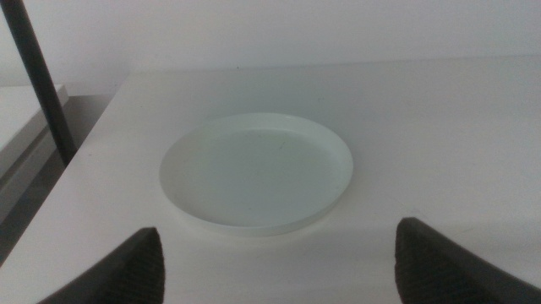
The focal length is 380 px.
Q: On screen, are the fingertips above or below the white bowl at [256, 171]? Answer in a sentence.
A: The fingertips appear below the white bowl at [256, 171] in the image.
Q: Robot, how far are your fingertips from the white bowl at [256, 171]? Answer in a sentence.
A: It measures 10.6 inches.
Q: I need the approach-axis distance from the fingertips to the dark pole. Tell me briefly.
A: 11.3 inches or so.
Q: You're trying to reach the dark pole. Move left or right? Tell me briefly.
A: Left, that's it.
